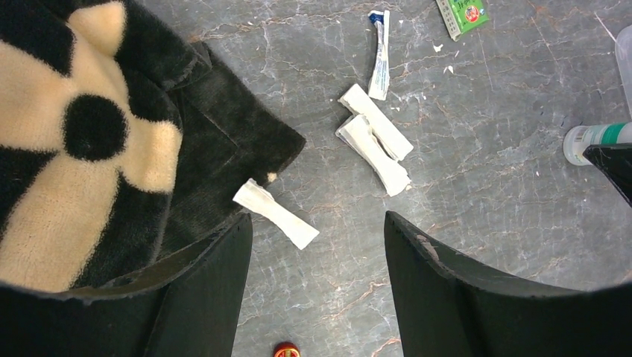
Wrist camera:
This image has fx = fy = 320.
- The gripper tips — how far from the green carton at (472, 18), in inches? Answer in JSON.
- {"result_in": 10.9}
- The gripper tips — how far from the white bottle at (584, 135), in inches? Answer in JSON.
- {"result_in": 13.9}
